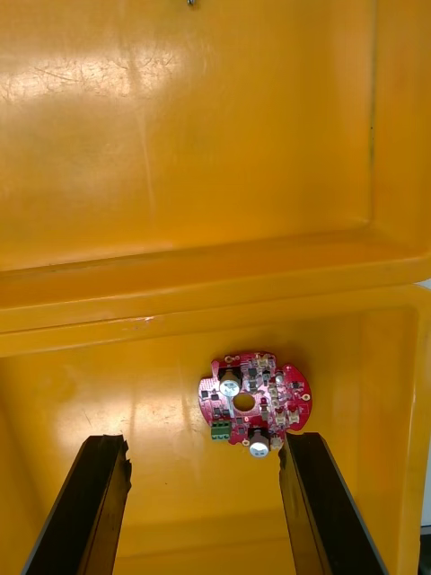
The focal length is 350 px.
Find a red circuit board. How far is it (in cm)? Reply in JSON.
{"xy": [278, 398], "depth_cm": 28.1}
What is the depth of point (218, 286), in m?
0.20
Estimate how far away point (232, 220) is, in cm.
24.8
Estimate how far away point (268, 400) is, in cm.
28.3
